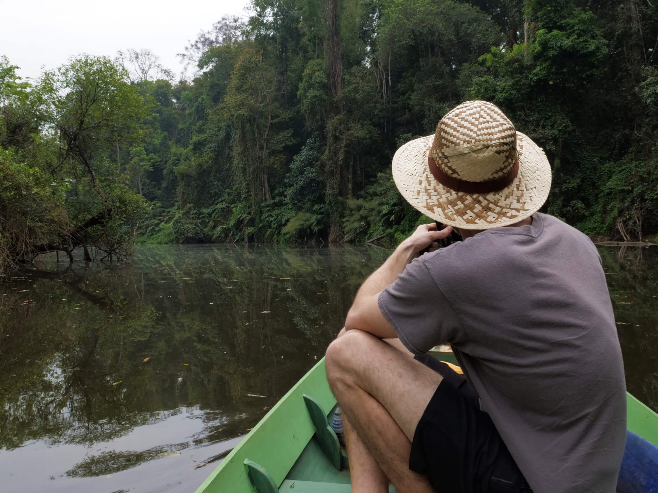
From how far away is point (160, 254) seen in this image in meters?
20.3

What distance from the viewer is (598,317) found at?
1076 mm

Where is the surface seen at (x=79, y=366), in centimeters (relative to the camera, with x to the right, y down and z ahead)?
(-197, 95, 391)

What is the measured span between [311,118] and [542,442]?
26.3 metres

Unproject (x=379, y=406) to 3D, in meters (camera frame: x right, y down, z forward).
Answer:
(0.14, 0.45, 1.40)

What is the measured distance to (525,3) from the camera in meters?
19.6

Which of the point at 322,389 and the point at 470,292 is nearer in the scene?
the point at 470,292

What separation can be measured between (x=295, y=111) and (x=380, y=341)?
1163 inches

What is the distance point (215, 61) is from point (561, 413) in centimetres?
4098

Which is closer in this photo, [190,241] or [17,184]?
[17,184]

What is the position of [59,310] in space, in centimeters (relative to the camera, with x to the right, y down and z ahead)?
(-340, 81, 624)

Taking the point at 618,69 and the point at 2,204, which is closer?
the point at 2,204

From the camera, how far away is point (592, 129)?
60.0 ft

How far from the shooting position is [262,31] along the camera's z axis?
31.4 meters

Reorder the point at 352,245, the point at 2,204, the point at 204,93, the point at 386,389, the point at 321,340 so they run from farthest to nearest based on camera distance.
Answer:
1. the point at 204,93
2. the point at 352,245
3. the point at 2,204
4. the point at 321,340
5. the point at 386,389

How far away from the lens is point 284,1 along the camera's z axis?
30.3m

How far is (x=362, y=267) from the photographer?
1042 centimetres

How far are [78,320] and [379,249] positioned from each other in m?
12.8

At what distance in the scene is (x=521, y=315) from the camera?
1.06 m

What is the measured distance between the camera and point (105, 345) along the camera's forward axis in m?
4.51

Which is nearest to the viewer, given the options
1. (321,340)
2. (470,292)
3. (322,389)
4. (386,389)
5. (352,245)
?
(470,292)

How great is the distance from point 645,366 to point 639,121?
55.6ft

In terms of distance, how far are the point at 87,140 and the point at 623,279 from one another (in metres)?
14.4
